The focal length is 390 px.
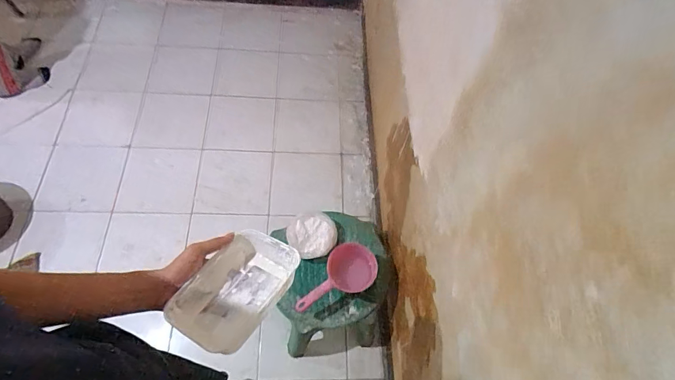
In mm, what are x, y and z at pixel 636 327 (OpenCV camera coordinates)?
(267, 123, 348)

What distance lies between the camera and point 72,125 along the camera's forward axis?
164.6 centimetres

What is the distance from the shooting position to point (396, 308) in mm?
1174

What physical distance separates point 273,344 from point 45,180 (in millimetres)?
1079

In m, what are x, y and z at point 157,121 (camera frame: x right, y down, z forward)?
(-0.801, -0.306, 1.732)

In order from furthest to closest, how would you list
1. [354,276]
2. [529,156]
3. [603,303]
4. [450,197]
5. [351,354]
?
[351,354], [354,276], [450,197], [529,156], [603,303]

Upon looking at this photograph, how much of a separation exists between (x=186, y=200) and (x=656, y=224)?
4.970 ft

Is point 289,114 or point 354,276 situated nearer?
point 354,276

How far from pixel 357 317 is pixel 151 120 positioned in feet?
4.155

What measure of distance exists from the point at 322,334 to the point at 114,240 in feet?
2.896

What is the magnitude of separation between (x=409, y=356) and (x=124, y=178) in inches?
50.41

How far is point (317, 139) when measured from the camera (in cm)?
174.6

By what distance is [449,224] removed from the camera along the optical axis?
892 millimetres

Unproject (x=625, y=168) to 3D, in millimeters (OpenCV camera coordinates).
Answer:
(292, -22, 394)

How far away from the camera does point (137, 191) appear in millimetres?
1572

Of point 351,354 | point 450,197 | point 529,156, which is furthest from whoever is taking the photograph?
point 351,354

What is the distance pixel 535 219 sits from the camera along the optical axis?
1.849 ft

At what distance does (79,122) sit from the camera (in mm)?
1665

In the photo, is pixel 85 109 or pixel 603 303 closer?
pixel 603 303

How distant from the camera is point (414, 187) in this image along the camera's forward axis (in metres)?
1.138

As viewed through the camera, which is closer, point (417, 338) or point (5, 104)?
point (417, 338)

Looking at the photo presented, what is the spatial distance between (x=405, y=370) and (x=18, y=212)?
4.899 ft

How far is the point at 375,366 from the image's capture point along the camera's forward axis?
1.326m
